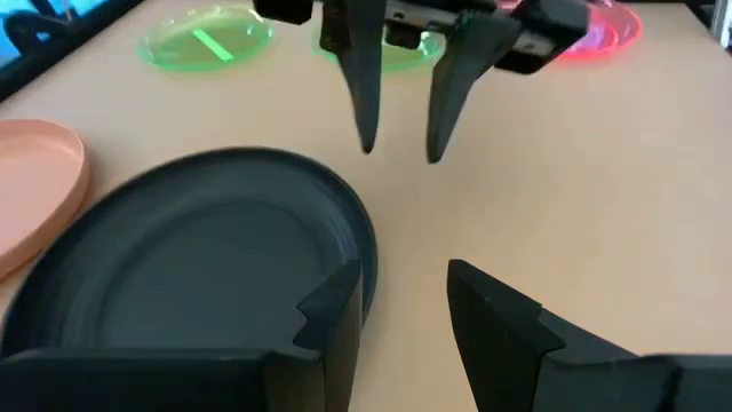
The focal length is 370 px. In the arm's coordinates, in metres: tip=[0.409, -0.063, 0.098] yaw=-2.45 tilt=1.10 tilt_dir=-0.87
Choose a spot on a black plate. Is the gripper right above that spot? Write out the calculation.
Black plate: at (181, 269)
Where the gripper would land: (395, 388)
Offset right in the image ≈ -0.133 m
Offset up in the image ≈ 0.071 m
Image right, in the arm's axes = (cos(yaw), sin(yaw)) = (cos(-2.45), sin(-2.45)) = (-0.770, -0.638)
Image up, in the arm's axes = (-sin(yaw), cos(yaw)) = (0.638, -0.770)
Move = offset right * image right + offset up * image up = -0.133 * (-0.770, -0.638) + 0.071 * (0.638, -0.770) = (0.148, 0.030) m
Goal = tip + move = (0.409, -0.063) + (0.148, 0.030) = (0.557, -0.033) m
Distance to move = sqrt(0.148^2 + 0.030^2) = 0.151 m
Lined up (within 0.02 m)? 0.151 >= 0.02, so no
